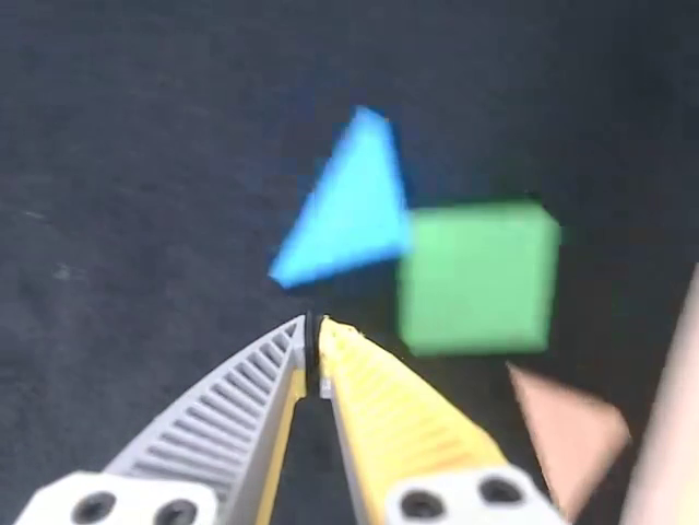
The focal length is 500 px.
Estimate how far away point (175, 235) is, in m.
0.132
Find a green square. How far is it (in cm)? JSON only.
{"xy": [478, 268], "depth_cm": 12.5}
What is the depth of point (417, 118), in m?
0.127
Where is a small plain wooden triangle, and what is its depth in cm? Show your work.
Position in the image: (579, 432)
Edges: (533, 444), (621, 414)
Apparent size = √((621 - 533)² + (444 - 414)²) = 93 px
True size ≈ 2.7 cm
Distance = focal length · true size / apparent size = 500 · 2.7 / 93 = 14.5 cm
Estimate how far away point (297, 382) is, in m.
0.115
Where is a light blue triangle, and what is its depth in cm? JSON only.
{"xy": [353, 223], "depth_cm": 12.2}
